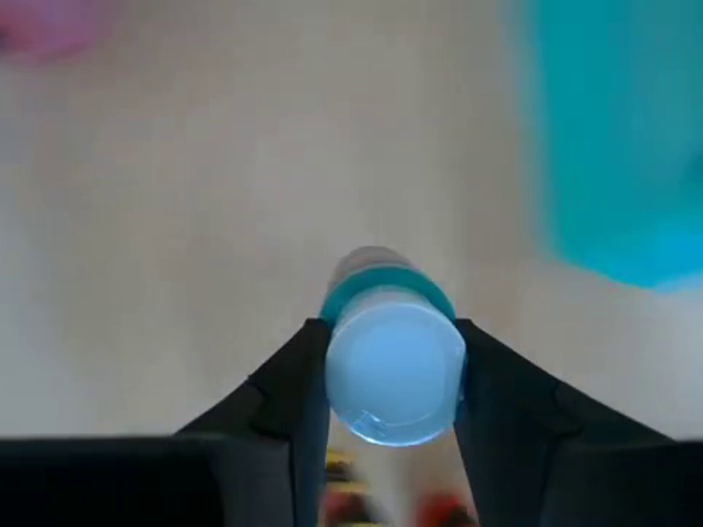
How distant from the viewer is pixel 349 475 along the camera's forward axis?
23.5cm

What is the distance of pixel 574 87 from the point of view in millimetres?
268

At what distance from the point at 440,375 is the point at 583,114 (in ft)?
0.796

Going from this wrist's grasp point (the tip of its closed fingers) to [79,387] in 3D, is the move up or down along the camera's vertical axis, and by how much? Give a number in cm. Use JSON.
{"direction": "down", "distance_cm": 3.8}

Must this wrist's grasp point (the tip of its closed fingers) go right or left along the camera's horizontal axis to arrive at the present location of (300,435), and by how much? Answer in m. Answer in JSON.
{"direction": "left", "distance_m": 0.017}

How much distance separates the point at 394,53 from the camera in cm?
23.7

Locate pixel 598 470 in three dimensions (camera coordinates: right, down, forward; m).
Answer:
(0.027, 0.023, 0.052)

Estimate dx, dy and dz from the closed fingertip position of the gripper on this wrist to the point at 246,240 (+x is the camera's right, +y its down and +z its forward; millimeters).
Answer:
(-59, -29, 117)

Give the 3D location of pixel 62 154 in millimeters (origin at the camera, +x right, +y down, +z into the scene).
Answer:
(-124, -47, 201)

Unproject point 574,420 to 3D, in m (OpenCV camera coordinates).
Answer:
(0.030, 0.021, 0.064)

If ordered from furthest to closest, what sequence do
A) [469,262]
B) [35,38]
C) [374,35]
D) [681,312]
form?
[681,312] > [469,262] > [374,35] > [35,38]

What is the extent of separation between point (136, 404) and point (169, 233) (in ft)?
0.266

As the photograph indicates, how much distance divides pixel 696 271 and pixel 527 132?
0.499ft

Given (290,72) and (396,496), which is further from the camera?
(396,496)

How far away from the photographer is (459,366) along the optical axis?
0.289ft

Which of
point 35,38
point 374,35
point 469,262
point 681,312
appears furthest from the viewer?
point 681,312

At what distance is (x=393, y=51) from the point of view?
0.237m

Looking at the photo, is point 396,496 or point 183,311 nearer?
point 183,311

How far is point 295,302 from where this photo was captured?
0.235 meters

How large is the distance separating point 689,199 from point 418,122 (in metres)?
0.188

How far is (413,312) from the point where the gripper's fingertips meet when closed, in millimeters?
26

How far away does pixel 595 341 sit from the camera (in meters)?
0.289

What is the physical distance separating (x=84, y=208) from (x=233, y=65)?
0.093 meters

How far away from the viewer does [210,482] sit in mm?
34

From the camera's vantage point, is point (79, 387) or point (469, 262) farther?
point (469, 262)

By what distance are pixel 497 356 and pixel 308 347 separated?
34 millimetres

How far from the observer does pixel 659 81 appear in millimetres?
283
